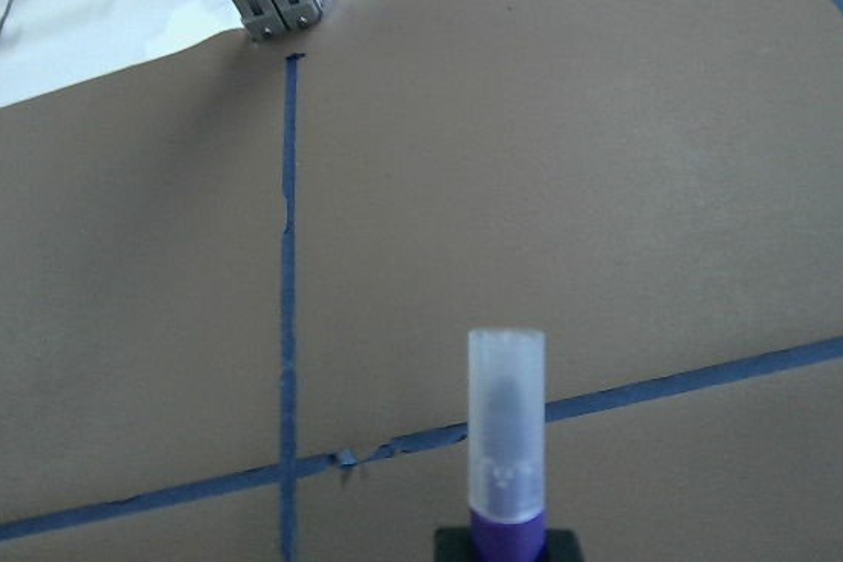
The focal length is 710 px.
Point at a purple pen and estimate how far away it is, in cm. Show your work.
Location: (506, 431)
Opposite edges: (469, 445), (542, 445)
Span in the image = 542 − 469 = 73 px
Physical span ≈ 1.5 cm
Depth = focal length × physical span ÷ span in the image = 710 × 1.5 ÷ 73 = 14.6 cm
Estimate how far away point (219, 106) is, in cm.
58.5
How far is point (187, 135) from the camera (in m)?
0.575
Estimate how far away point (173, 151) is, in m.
0.566
